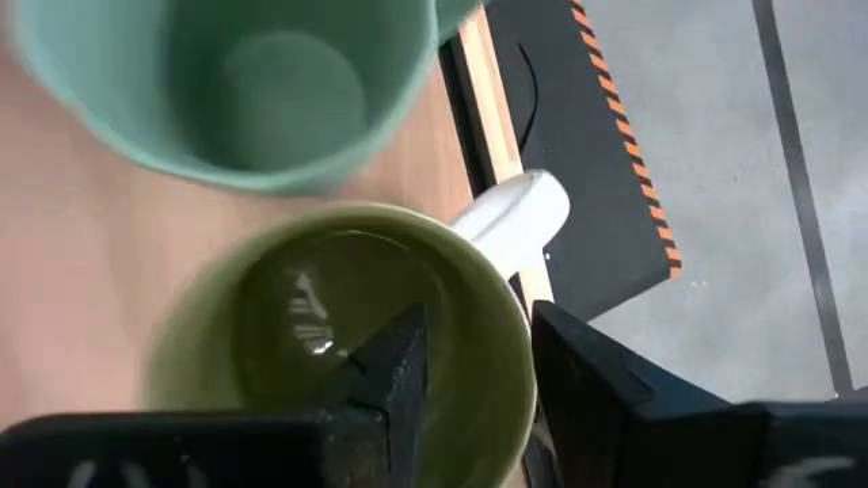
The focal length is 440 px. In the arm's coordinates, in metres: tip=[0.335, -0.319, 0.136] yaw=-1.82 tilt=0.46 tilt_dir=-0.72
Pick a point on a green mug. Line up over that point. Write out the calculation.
Green mug: at (248, 94)
Where the gripper would land: (419, 296)
Error right in the picture ≈ -0.074 m
Error up in the picture ≈ 0.084 m
Picture right, in the arm's axes = (cos(yaw), sin(yaw)) = (cos(-1.82), sin(-1.82)) = (-0.247, -0.969)
Picture up, in the arm's axes = (-sin(yaw), cos(yaw)) = (0.969, -0.247)
Move = error right × picture right + error up × picture up = -0.074 × (-0.247, -0.969) + 0.084 × (0.969, -0.247) = (0.100, 0.051) m
Goal = tip + move = (0.335, -0.319) + (0.100, 0.051) = (0.435, -0.268) m
Distance to move = √(0.100² + 0.051²) = 0.112 m
Lined up already (within 0.02 m)? 0.112 ≥ 0.02, so no
